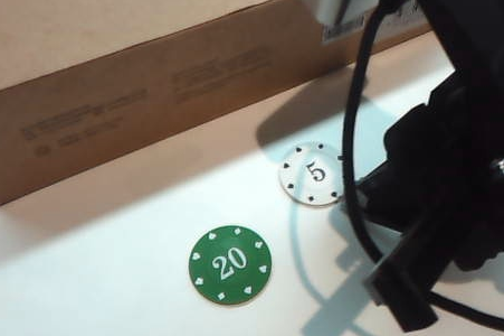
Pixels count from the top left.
The green chip @ (229,260) is the target. Which way does the white chip @ (311,170) have to move in the image to reach it, right or left?
Left.
Would the green chip @ (229,260) be too wide to fit between fingers spread 3 inches apart?
Nope.
To put the brown cardboard box @ (77,61) where the green chip @ (229,260) is, should it go right or left in the photo?
Right.
Quick one: in the image, is the white chip @ (311,170) down or up from the green chip @ (229,260)?
Up.
To land on the green chip @ (229,260), should the brown cardboard box @ (77,61) move up or down on screen?
Down.
